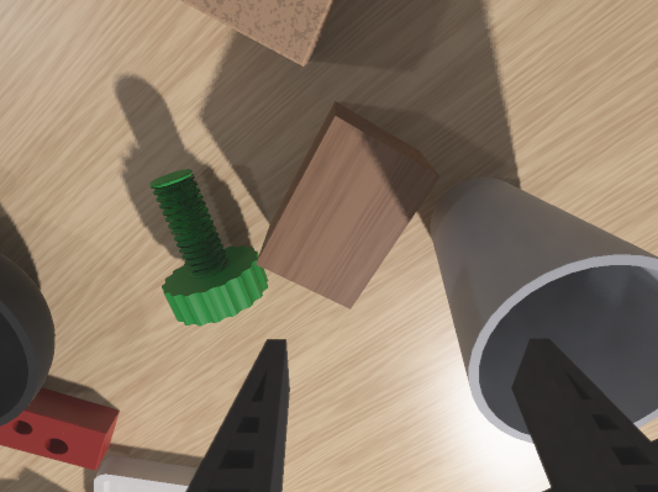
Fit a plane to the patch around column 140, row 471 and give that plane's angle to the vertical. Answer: 1°
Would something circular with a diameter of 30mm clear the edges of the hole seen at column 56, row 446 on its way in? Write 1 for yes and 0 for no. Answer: 0
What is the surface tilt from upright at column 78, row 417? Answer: 1°
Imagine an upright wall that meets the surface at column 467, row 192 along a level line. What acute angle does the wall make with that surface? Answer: 5°
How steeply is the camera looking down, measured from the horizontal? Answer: 66°
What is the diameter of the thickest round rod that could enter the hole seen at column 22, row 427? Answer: 12mm
